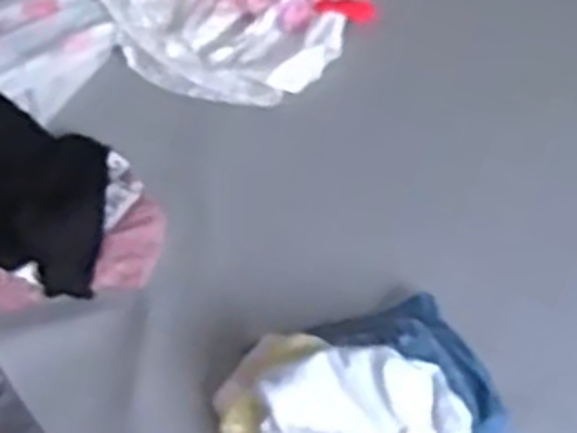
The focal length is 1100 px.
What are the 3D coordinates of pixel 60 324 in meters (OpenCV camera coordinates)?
(-0.271, 0.129, 1.301)

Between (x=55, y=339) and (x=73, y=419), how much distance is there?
0.120 metres

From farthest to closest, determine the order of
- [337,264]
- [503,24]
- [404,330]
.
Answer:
1. [503,24]
2. [337,264]
3. [404,330]

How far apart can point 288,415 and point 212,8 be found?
75.3 cm

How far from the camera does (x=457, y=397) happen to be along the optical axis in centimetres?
113.4

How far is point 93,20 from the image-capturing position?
1657 millimetres

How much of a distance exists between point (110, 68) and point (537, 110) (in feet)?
2.013

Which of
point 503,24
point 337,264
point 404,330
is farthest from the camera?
point 503,24

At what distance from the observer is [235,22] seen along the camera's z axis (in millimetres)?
1651

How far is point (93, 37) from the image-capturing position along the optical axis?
1640 mm

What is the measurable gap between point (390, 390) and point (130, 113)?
634 mm

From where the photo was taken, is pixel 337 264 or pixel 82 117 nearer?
pixel 337 264

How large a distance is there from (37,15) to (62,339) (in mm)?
575

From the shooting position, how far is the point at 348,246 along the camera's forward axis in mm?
1409

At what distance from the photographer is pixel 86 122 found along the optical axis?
154.9 centimetres

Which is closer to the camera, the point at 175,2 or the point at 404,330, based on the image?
the point at 404,330

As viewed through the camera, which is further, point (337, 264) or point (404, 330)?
point (337, 264)

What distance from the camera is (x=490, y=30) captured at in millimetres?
1542

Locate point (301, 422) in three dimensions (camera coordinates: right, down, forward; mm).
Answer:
(13, 211, 1125)

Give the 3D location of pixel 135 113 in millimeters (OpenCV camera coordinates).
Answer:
(-218, -147, 1569)

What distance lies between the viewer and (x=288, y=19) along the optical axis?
164.5 centimetres

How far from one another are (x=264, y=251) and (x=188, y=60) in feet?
1.232

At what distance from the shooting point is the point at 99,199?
4.649 ft
